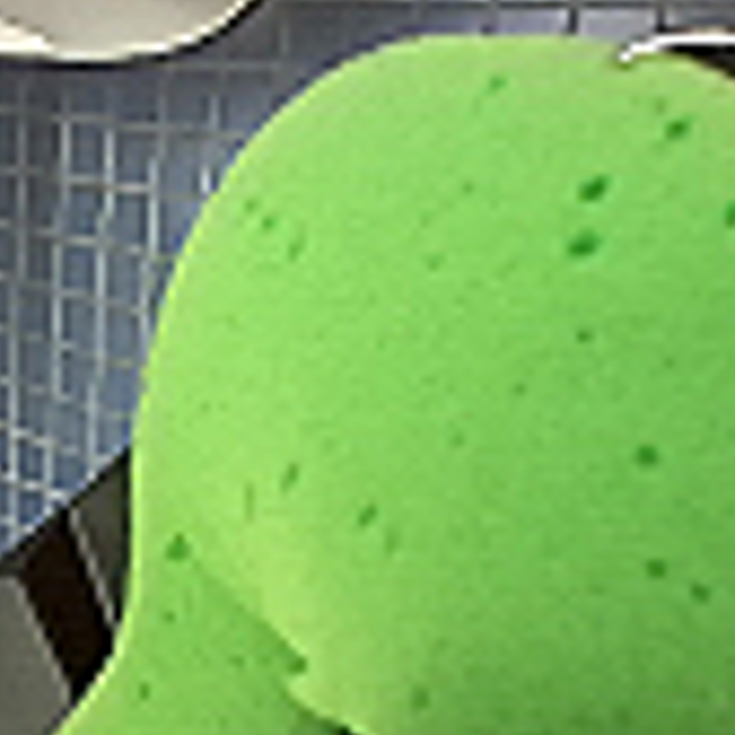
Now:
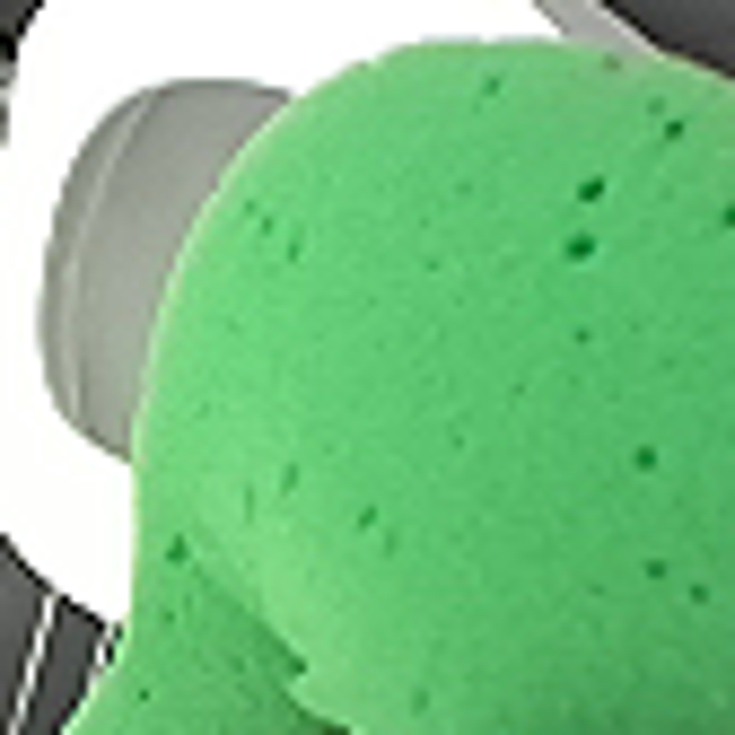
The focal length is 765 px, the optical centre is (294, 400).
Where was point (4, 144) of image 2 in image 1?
out of view
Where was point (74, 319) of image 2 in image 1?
out of view
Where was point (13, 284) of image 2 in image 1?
out of view
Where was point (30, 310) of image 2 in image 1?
out of view
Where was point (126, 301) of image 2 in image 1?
out of view
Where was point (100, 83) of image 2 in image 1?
out of view
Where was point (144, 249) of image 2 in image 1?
out of view
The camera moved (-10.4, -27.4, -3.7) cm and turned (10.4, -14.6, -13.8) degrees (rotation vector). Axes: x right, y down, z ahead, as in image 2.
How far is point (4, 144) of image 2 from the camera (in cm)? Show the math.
Same point in image 1: out of view, so can't triangulate
Estimated depth ≈ 52.4 cm
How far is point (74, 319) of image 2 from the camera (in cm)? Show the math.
Same point in image 1: out of view, so can't triangulate
Estimated depth ≈ 53.6 cm
